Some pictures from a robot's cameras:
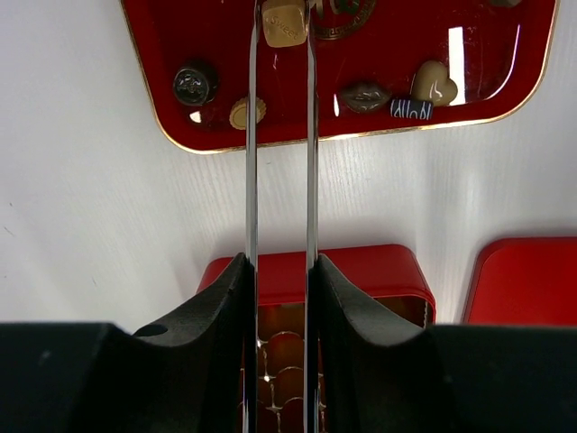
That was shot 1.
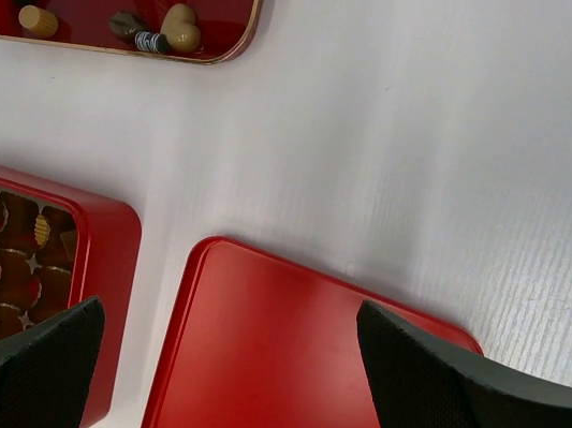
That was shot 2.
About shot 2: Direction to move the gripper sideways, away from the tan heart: right.
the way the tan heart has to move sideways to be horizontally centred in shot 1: left.
